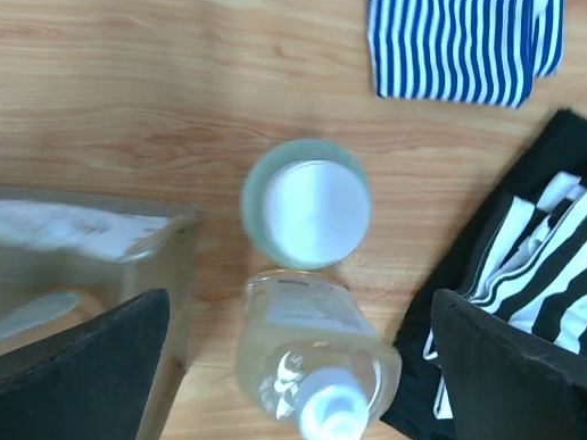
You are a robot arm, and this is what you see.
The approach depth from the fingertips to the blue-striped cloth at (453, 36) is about 25.0 centimeters.
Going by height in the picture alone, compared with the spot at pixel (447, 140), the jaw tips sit lower.
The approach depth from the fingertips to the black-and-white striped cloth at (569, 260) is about 13.2 centimeters.
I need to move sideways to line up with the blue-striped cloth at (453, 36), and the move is 10.8 centimeters right.
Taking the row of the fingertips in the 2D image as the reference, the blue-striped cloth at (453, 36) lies above it.
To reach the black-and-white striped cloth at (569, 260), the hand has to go right.
